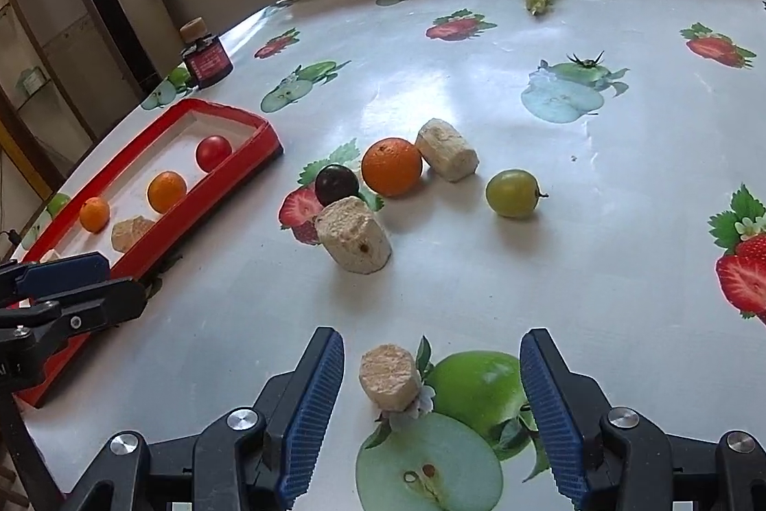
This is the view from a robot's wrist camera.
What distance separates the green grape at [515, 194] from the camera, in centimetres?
Depth: 21.2 centimetres.
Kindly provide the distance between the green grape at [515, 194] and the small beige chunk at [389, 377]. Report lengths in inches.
The distance is about 4.3 inches.
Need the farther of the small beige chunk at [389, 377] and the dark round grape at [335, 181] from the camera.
The dark round grape is deeper.
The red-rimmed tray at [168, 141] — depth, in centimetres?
About 40.4 centimetres.
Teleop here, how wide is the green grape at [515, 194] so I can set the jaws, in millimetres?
Somewhere near 27 millimetres.
